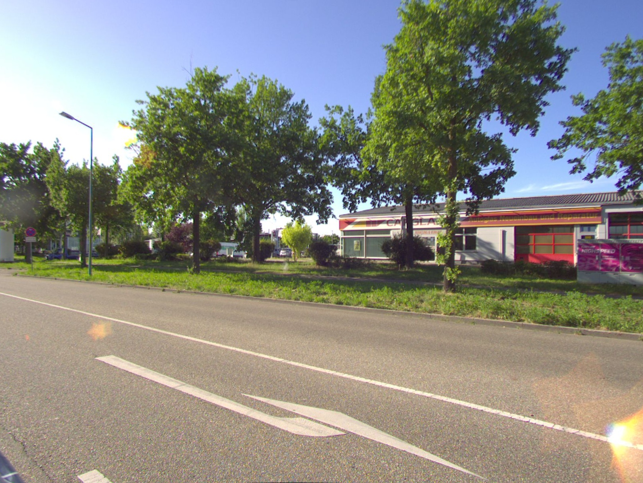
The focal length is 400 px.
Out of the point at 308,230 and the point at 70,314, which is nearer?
the point at 70,314

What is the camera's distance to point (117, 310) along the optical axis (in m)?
10.3

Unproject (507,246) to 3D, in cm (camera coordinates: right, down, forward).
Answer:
(1319, 34, 2946)

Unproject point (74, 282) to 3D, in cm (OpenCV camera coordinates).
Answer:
(-1298, 209, 2030)

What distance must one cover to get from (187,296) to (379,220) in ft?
76.2

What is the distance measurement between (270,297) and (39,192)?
94.3 feet

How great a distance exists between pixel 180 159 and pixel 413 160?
946 cm

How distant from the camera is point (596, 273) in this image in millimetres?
15815

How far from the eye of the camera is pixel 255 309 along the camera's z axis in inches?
447

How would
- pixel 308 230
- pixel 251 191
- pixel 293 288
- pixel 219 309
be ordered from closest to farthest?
1. pixel 219 309
2. pixel 293 288
3. pixel 251 191
4. pixel 308 230

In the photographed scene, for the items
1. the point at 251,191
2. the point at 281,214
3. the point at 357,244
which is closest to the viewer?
the point at 251,191

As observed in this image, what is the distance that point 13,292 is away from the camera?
14787 mm

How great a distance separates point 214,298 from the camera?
14302 mm

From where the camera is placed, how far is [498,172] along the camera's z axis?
760 inches

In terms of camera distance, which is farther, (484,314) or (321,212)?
(321,212)

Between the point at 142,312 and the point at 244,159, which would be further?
the point at 244,159

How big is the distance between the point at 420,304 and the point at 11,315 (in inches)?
402

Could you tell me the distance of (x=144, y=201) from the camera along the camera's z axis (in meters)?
20.4

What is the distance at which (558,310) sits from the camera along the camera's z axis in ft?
31.5

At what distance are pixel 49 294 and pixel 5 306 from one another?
12.3ft

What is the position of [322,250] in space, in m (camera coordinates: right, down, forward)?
(0.00, 0.55, 25.93)

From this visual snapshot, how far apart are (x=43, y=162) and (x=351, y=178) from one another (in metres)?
26.6

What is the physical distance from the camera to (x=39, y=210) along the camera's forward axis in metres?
33.5
